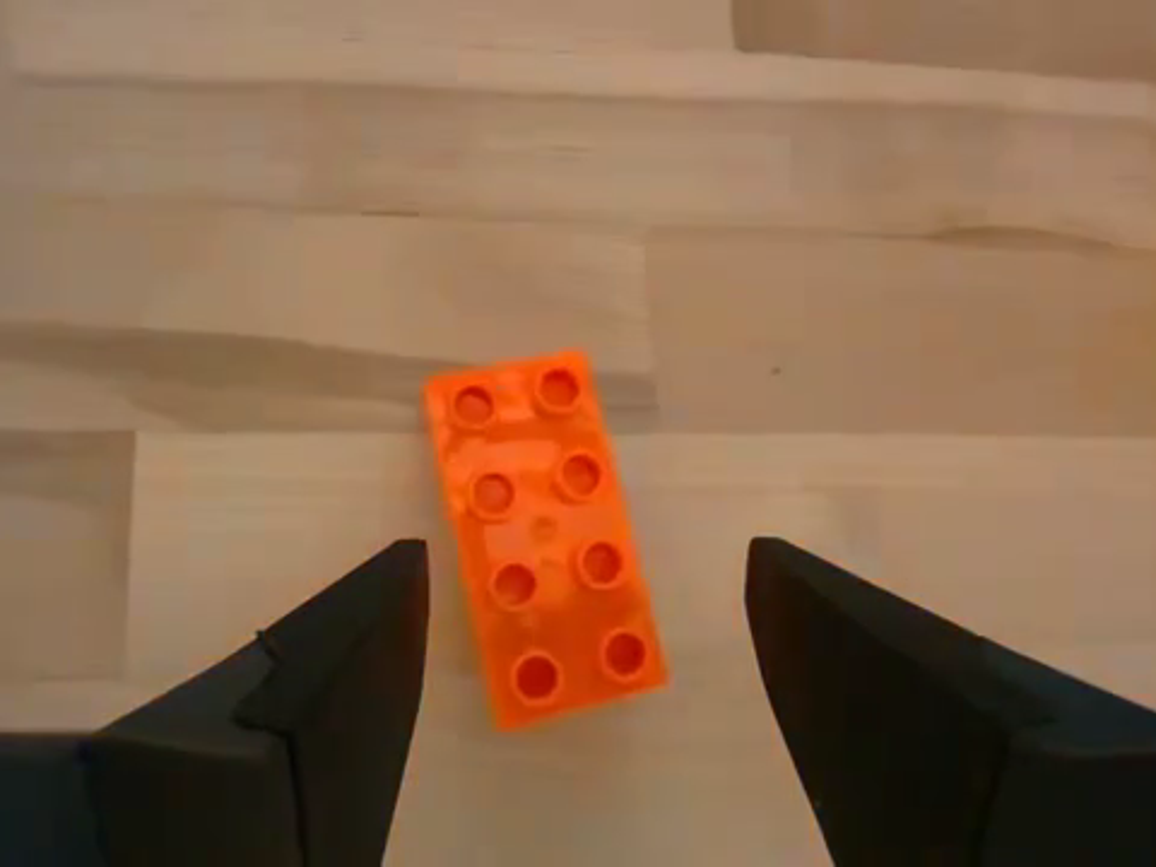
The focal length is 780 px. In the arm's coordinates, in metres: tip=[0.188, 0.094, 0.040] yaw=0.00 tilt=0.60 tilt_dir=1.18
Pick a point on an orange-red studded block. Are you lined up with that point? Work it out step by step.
Orange-red studded block: pixel (545, 535)
Going straight down, the gripper lands at: (512, 582)
Offset right in the image ~ 0.006 m
Offset up in the image ~ 0.009 m
Image right, in the arm's axes = (cos(yaw), sin(yaw)) = (cos(0.00), sin(0.00)) = (1.000, 0.000)
Image up, in the arm's axes = (-sin(yaw), cos(yaw)) = (0.000, 1.000)
Move = offset right * image right + offset up * image up = 0.006 * (1.000, 0.000) + 0.009 * (0.000, 1.000) = (0.006, 0.009) m
Goal = tip + move = (0.188, 0.094) + (0.006, 0.009) = (0.194, 0.103) m
Length of the move = sqrt(0.006**2 + 0.009**2) = 0.011 m
Lined up (within 0.02 m)? 0.011 < 0.02, so yes
